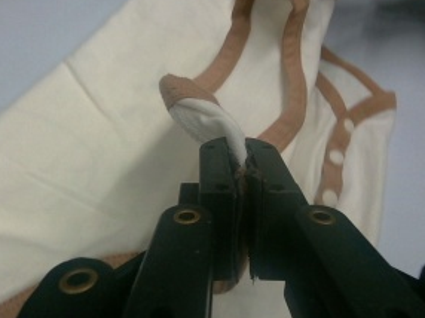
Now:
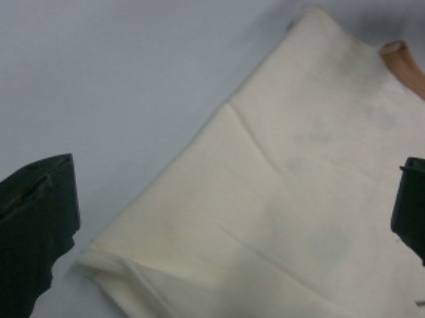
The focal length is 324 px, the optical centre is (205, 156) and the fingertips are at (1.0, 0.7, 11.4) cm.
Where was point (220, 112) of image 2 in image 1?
[54, 71]
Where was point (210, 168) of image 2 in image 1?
[32, 124]
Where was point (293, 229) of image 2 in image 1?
[113, 169]
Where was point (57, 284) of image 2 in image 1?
out of view
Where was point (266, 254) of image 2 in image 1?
[79, 195]
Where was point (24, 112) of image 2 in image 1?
out of view
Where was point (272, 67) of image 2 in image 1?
[116, 22]
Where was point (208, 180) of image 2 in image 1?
[28, 135]
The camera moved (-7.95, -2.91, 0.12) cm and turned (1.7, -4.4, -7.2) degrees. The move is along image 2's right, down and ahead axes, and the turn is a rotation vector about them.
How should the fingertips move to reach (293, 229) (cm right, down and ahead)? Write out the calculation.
In image 1: (113, 169)
Lens distortion: small
Without the rotation = (113, 169) rotated by (-1.7, 4.4, 7.2) degrees = (138, 168)
Shift in x = 138 − 293 = -155 px
Pixels from centre = 138 − 205 = -67 px
Depth = (focal length × move right − pixels from centre × move ahead) ÷ shift = (324 × (-7.95) − (-67) × 0.12) ÷ (-155) = (-2575.8 − (-8.04)) ÷ (-155) = -2567.76 ÷ (-155) = 16.6 cm
Right of the camera = (x − centre x) × depth ÷ focal length = (293 − 205) × 16.6 ÷ 324 = 4.5 cm
Down from the camera = (y − centre y) × depth ÷ focal length = (229 − 156) × 16.6 ÷ 324 = 3.7 cm
Offset = (right, down, depth) − fingertips = (4.5, 3.7, 16.6) − (1.0, 0.7, 11.4) = (3.5, 3.0, 5.2) cm
Would the fingertips close on that exact spot? no
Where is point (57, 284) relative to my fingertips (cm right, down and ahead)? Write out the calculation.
In image 1: out of view, so can't triangulate
Depth by eye ≈ 15.0 cm
Right of the camera = (x − centre x) × depth ÷ focal length = (57 − 205) × 15.0 ÷ 324 = -6.9 cm
Down from the camera = (y − centre y) × depth ÷ focal length = (284 − 156) × 15.0 ÷ 324 = 5.9 cm
Offset = (right, down, depth) − fingertips = (-6.9, 5.9, 15.0) − (1.0, 0.7, 11.4) = (-7.9, 5.2, 3.6) cm
Would the fingertips close on that exact spot? no
